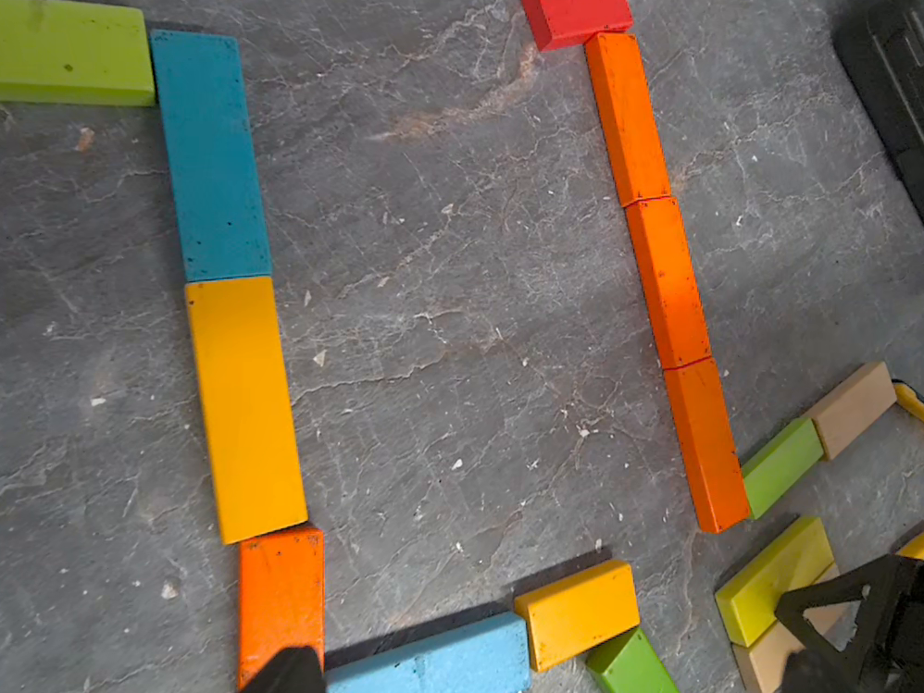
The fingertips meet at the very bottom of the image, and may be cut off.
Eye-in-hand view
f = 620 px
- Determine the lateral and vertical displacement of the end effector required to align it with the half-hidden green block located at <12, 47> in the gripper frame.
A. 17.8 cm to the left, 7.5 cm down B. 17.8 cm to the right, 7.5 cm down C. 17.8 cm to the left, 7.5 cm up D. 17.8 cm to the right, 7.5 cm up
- C
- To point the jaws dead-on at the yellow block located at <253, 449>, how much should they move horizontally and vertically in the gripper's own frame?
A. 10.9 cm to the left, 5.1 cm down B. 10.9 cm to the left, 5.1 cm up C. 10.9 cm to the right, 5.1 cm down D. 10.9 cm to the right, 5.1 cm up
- A
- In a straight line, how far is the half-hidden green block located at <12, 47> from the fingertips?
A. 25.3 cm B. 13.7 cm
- A
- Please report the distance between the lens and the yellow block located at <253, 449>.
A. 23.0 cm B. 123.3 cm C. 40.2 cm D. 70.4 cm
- A
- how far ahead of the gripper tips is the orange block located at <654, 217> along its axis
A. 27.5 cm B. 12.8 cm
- A
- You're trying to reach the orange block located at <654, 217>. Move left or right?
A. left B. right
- B
